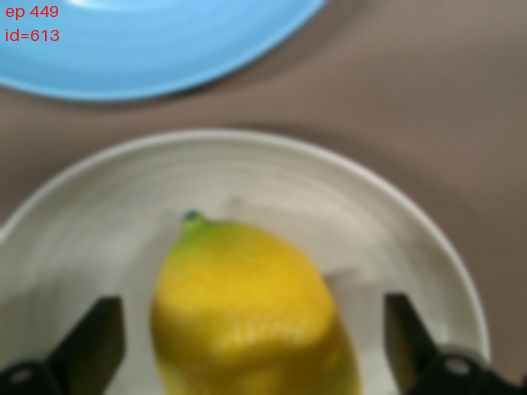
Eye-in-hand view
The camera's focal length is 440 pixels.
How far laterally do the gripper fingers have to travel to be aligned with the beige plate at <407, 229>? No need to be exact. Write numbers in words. Five centimetres right
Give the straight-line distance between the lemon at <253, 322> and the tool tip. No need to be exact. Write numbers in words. Four centimetres
